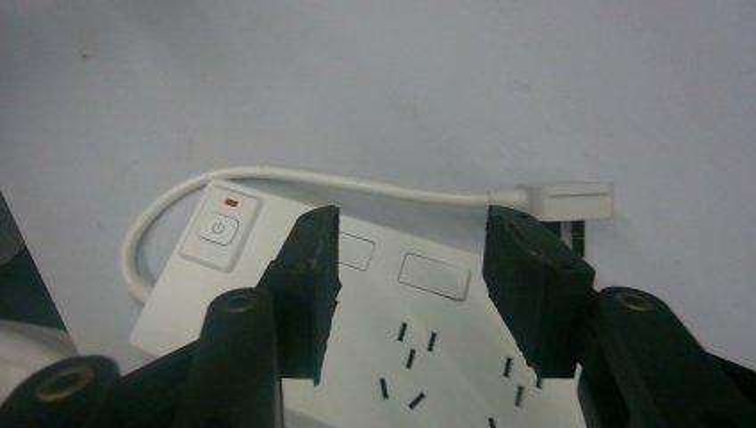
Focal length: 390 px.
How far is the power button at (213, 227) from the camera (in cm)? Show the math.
Actual size ≈ 1.7 cm
Opposite edges: (201, 223), (234, 234)
Size in the image = √((234 − 201)² + (234 − 223)²) = 35 px
Depth = focal length × actual size / size in the image = 390 × 1.7 / 35 = 18.9 cm
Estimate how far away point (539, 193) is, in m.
0.171
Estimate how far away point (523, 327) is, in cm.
8.4
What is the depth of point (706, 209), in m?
0.194
